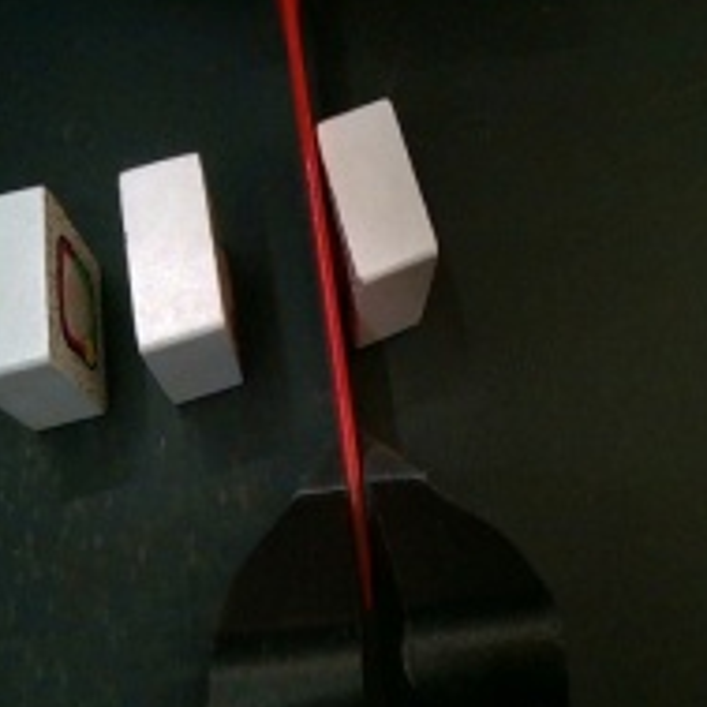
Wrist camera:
<question>Is the end block near (375, 218) more than 30 cm from where the picture was taken?</question>
<answer>No.</answer>
<question>Is point (607, 656) more than 23 cm from where the picture was taken?</question>
<answer>No.</answer>
<question>Is point (619, 585) more than 20 cm from where the picture was taken?</question>
<answer>No.</answer>
<question>Is point (488, 91) more than 50 cm from where the picture was taken?</question>
<answer>No.</answer>
<question>Is point (473, 428) more than 7 cm from where the picture was taken?</question>
<answer>Yes.</answer>
<question>Is point (701, 574) more than 33 cm from where the picture was taken?</question>
<answer>No.</answer>
<question>What's the distance from my viewpoint to point (226, 207)?</question>
<answer>18.9 cm.</answer>
<question>Taking depth into account, what's the distance between point (259, 461) and the end block near (375, 218)?</question>
<answer>6.3 cm.</answer>
